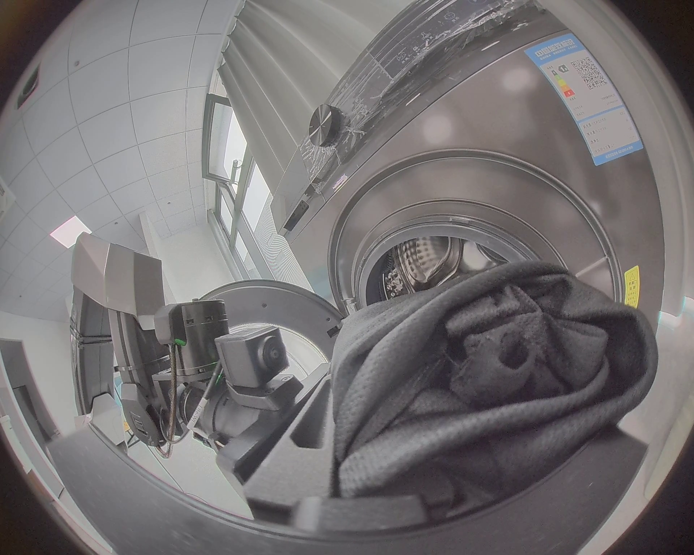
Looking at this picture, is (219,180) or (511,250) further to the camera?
(219,180)

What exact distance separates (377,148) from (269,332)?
0.707 ft

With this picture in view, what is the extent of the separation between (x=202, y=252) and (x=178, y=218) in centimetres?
80.7

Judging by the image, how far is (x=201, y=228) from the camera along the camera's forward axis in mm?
3130

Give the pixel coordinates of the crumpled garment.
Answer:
(498,383)

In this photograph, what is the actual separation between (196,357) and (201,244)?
408.5 centimetres

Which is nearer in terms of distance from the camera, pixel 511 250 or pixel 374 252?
pixel 511 250

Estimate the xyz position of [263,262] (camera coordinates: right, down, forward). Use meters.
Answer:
(-1.203, -0.203, 2.571)

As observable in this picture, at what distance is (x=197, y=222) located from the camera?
306.8 centimetres

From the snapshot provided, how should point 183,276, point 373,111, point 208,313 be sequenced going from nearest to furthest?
point 208,313 < point 373,111 < point 183,276

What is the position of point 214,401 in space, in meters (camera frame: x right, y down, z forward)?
(-0.091, 0.086, 0.097)

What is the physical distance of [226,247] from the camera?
10.957ft

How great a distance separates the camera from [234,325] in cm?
36.1

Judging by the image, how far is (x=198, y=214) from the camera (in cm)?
291.2

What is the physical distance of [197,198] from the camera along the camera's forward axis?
2.533 metres

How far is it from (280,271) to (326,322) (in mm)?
2152

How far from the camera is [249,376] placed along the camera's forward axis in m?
0.088

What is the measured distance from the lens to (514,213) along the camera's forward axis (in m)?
0.133
